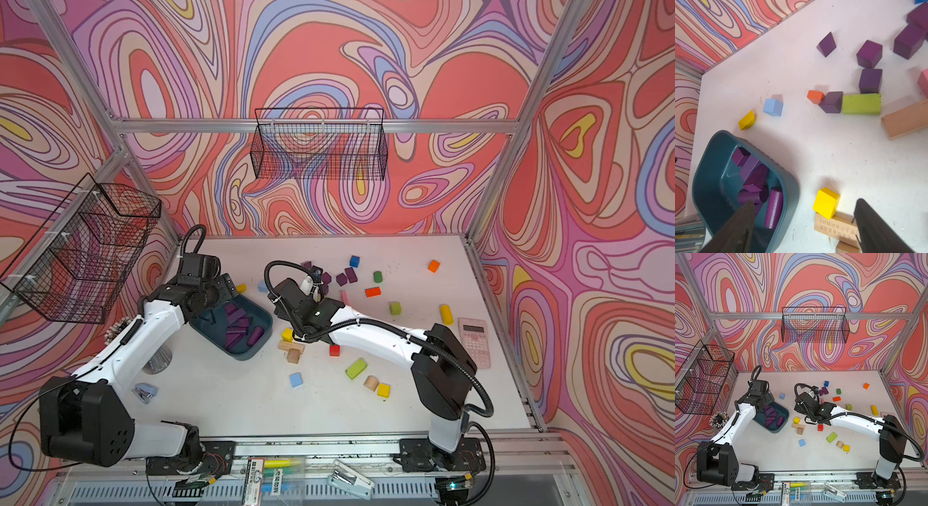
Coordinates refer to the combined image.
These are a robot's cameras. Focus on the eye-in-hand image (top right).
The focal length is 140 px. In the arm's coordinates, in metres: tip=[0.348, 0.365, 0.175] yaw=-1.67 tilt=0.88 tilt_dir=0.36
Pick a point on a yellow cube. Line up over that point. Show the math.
Yellow cube: at (826, 204)
Spot straight below the gripper: (851, 187)
Error right in the image ≈ -0.035 m
Error up in the image ≈ -0.023 m
Image right, in the arm's axes = (cos(yaw), sin(yaw)) = (cos(-1.67), sin(-1.67)) = (-0.099, -0.995)
Image up, in the arm's axes = (-sin(yaw), cos(yaw)) = (0.995, -0.099)
Move = error right · image right + error up · image up = -0.035 · (-0.099, -0.995) + (-0.023) · (0.995, -0.099) = (-0.019, 0.037) m
New position = tip + move = (0.348, 0.365) + (-0.019, 0.037) = (0.329, 0.402) m
Length of the move = √((-0.019)² + 0.037²) = 0.042 m
Lined up before the move (within 0.02 m)? 0.042 ≥ 0.02, so no
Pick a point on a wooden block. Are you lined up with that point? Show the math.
Wooden block: at (836, 228)
Spot straight below the gripper: (851, 187)
Error right in the image ≈ -0.025 m
Error up in the image ≈ -0.056 m
Image right, in the arm's axes = (cos(yaw), sin(yaw)) = (cos(-1.67), sin(-1.67)) = (-0.099, -0.995)
Image up, in the arm's axes = (-sin(yaw), cos(yaw)) = (0.995, -0.099)
Move = error right · image right + error up · image up = -0.025 · (-0.099, -0.995) + (-0.056) · (0.995, -0.099) = (-0.053, 0.030) m
New position = tip + move = (0.348, 0.365) + (-0.053, 0.030) = (0.295, 0.395) m
Length of the move = √((-0.053)² + 0.030²) = 0.061 m
Lined up (within 0.02 m)? 0.061 ≥ 0.02, so no
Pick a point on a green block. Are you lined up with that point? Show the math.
Green block: at (861, 103)
Spot straight below the gripper: (851, 187)
Error right in the image ≈ 0.030 m
Error up in the image ≈ 0.126 m
Image right, in the arm's axes = (cos(yaw), sin(yaw)) = (cos(-1.67), sin(-1.67)) = (-0.099, -0.995)
Image up, in the arm's axes = (-sin(yaw), cos(yaw)) = (0.995, -0.099)
Move = error right · image right + error up · image up = 0.030 · (-0.099, -0.995) + 0.126 · (0.995, -0.099) = (0.122, -0.042) m
New position = tip + move = (0.348, 0.365) + (0.122, -0.042) = (0.470, 0.323) m
Length of the move = √(0.122² + (-0.042)²) = 0.129 m
Lined up (within 0.02 m)? 0.129 ≥ 0.02, so no
